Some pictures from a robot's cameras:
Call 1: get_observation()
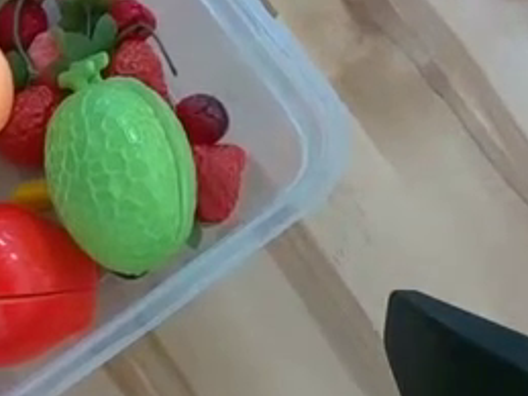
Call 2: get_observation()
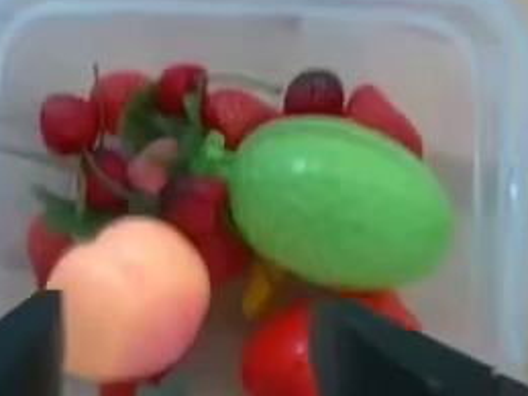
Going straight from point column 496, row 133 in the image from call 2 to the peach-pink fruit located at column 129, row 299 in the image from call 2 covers one hundred fifty-eight millimetres.
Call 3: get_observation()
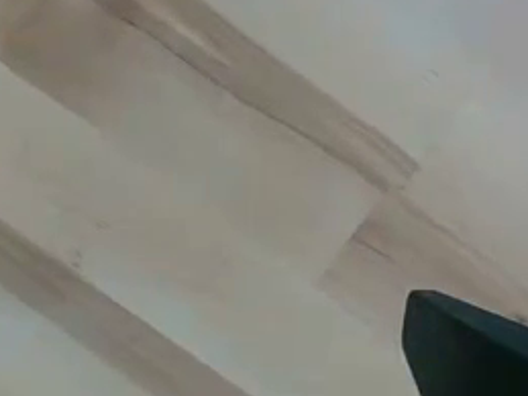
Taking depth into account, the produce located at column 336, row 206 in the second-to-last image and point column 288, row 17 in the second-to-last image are one hundred one millimetres apart.
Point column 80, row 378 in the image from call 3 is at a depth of two hundred twenty-four millimetres.
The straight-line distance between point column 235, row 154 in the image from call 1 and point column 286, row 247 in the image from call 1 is forty-six millimetres.
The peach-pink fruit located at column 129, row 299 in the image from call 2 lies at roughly one hundred ninety-eight millimetres from the camera.
